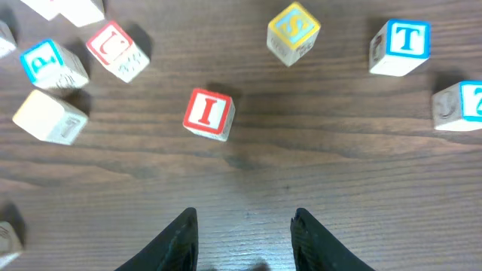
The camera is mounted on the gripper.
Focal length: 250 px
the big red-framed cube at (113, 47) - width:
0.030 meters.
